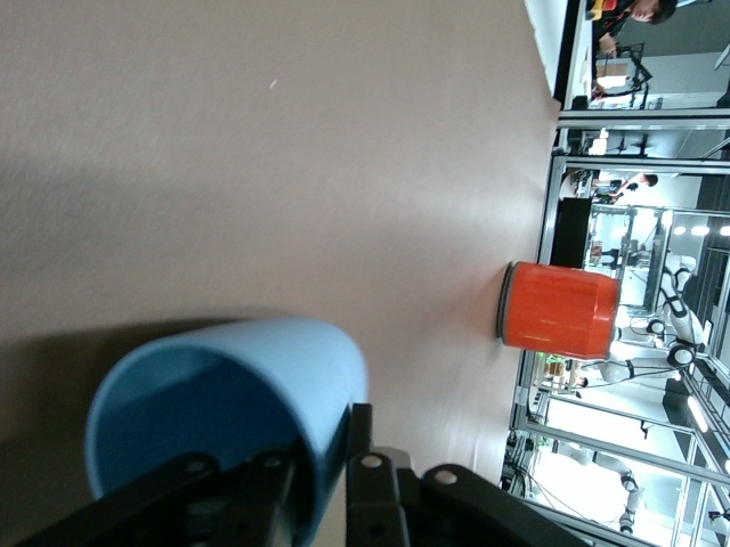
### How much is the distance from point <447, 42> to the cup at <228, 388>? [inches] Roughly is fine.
15 in

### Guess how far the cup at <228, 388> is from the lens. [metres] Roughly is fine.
0.19 m

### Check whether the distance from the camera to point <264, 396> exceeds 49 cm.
no

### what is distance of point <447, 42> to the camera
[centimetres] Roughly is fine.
42 cm

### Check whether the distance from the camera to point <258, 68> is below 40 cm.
yes

